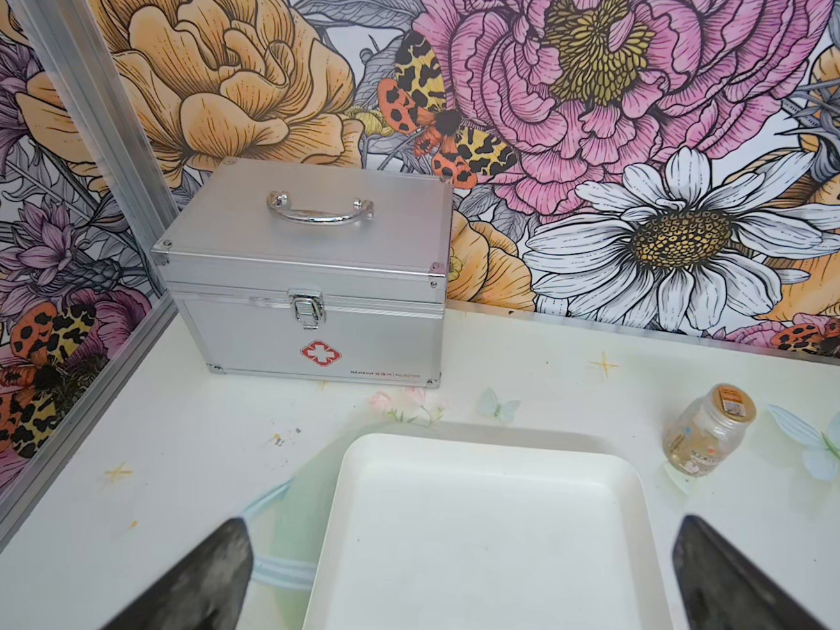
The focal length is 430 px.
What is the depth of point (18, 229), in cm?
40.1
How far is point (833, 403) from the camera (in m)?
0.518
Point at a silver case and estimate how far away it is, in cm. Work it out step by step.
Position in the image: (244, 266)
Opposite edges: (155, 260), (446, 280)
Apparent size = √((446 − 155)² + (280 − 260)²) = 292 px
Physical size ≈ 24.8 cm
Distance from the camera = focal length × physical size / apparent size = 430 × 24.8 / 292 = 36.5 cm
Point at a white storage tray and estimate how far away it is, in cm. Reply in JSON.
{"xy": [491, 586], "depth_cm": 36.1}
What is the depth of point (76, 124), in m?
0.443
